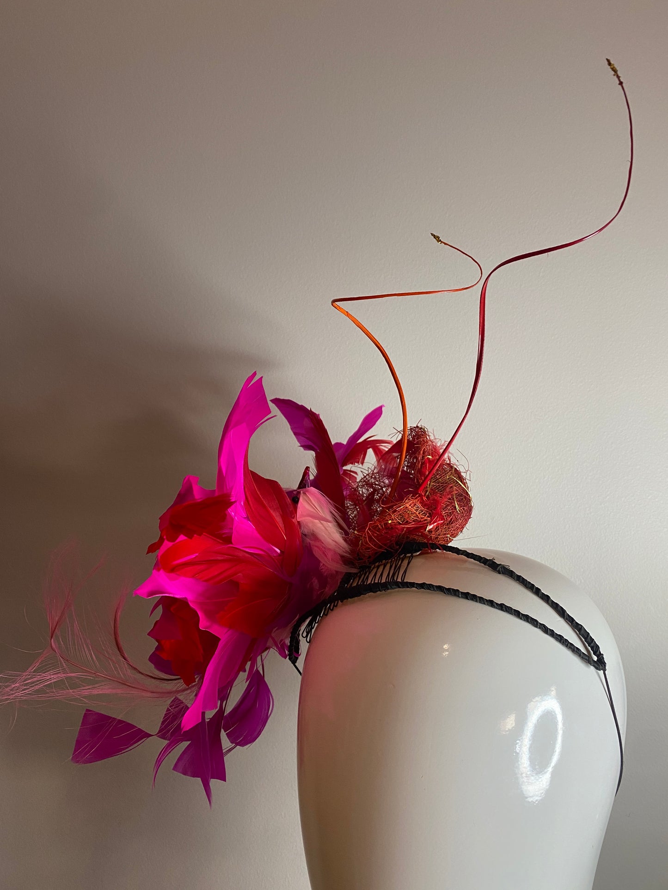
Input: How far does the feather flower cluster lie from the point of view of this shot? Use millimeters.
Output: 486 millimetres.
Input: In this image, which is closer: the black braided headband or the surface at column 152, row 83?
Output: The black braided headband.
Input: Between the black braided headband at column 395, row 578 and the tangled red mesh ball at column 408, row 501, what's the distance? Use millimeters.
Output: 43 millimetres.
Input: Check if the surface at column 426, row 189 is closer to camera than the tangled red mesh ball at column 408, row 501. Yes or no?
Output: No.
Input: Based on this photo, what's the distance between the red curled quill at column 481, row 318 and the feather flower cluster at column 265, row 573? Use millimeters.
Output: 185 millimetres.
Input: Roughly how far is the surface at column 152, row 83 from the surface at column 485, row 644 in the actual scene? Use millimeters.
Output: 477 millimetres.
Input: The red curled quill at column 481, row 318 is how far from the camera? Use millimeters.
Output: 497 millimetres.
